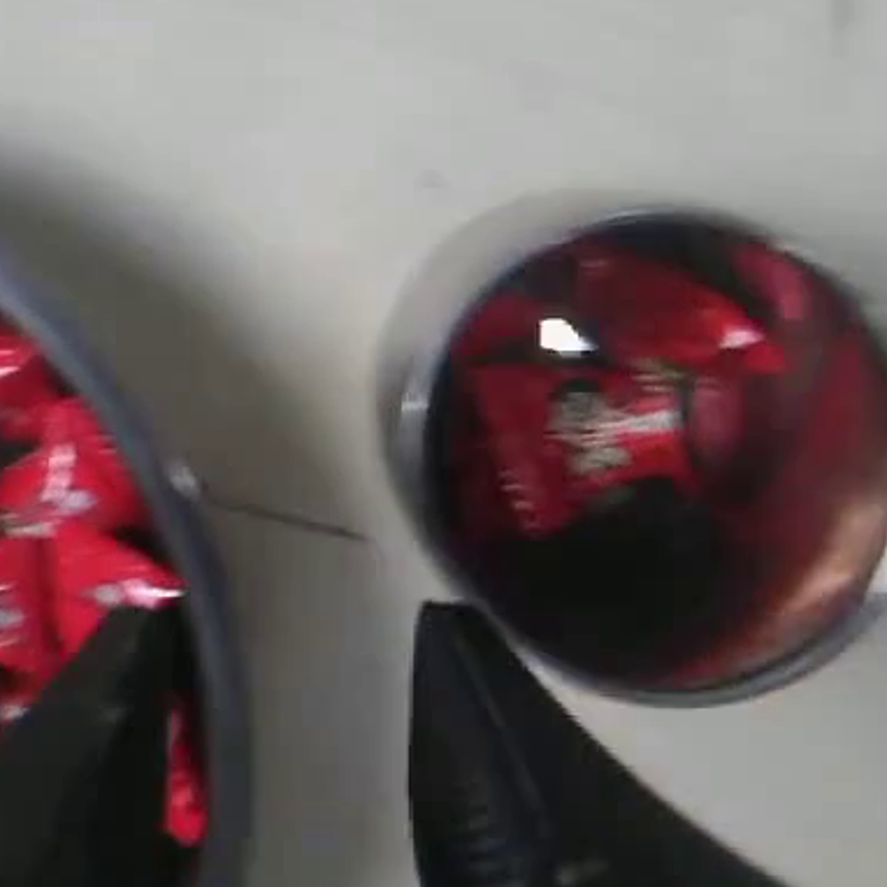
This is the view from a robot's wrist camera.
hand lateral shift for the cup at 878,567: Right 3 inches.
